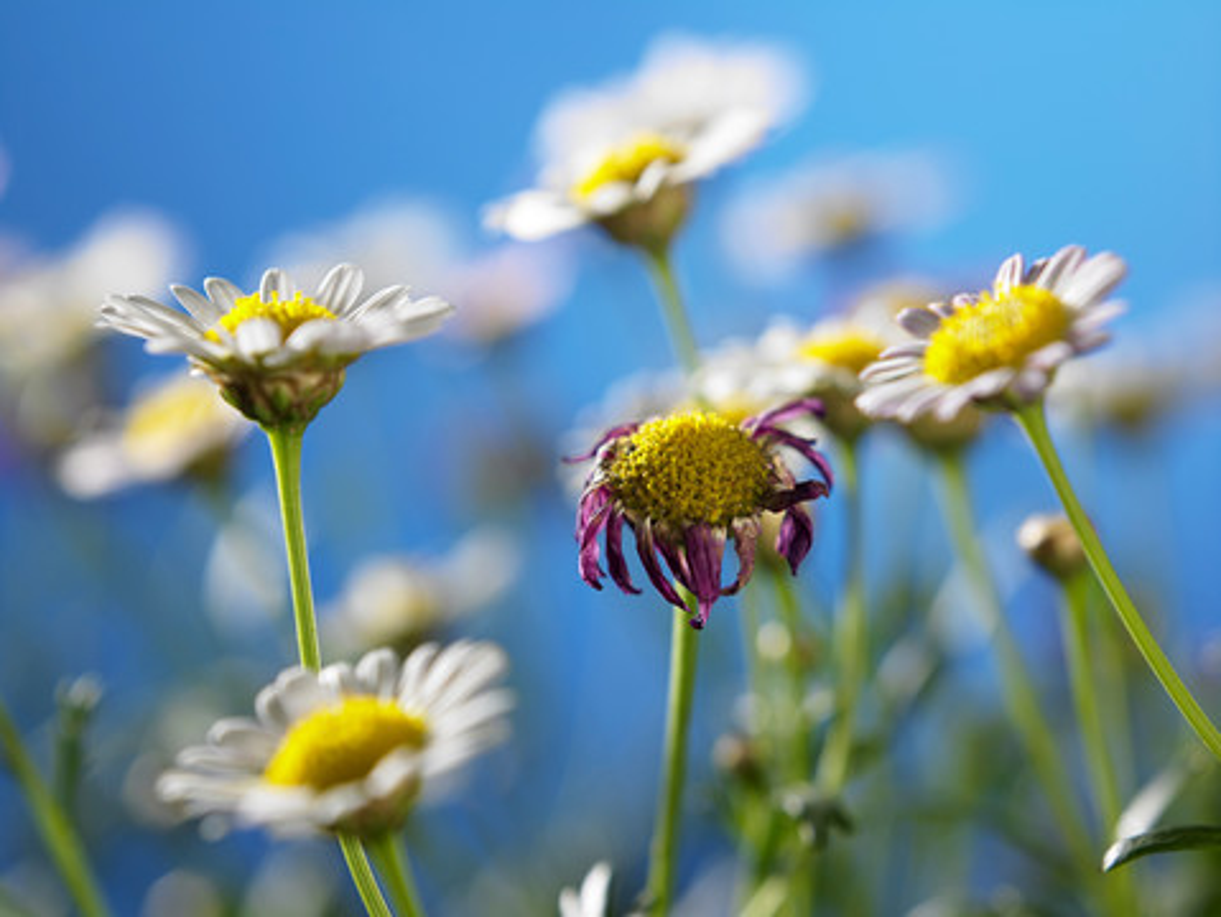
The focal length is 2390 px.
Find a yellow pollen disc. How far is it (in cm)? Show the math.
Pixel: (342, 742)
Edge pixels: (263, 773), (419, 717)
Apparent span = sqrt((419 - 263)^2 + (773 - 717)^2) = 166 px
True span ≈ 1.4 cm
Depth = focal length * true span / apparent span = 2390 * 1.4 / 166 = 20.2 cm
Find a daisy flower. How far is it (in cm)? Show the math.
Pixel: (345, 742)
Edge pixels: (166, 801), (503, 691)
Apparent span = sqrt((503 - 166)^2 + (801 - 691)^2) = 354 px
True span ≈ 3.1 cm
Depth = focal length * true span / apparent span = 2390 * 3.1 / 354 = 20.9 cm
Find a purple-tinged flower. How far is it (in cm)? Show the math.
Pixel: (697, 500)
Edge pixels: (577, 536), (824, 459)
Apparent span = sqrt((824 - 577)^2 + (536 - 459)^2) = 259 px
True span ≈ 2.4 cm
Depth = focal length * true span / apparent span = 2390 * 2.4 / 259 = 22.1 cm
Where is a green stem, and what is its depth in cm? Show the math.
Pixel: (1013, 661)
Edge pixels: (941, 457), (1084, 859)
Apparent span = sqrt((1084 - 941)^2 + (859 - 457)^2) = 427 px
True span ≈ 5.0 cm
Depth = focal length * true span / apparent span = 2390 * 5.0 / 427 = 28.0 cm
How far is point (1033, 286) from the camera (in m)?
0.21
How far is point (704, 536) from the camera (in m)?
0.22
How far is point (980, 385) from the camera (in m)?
0.20
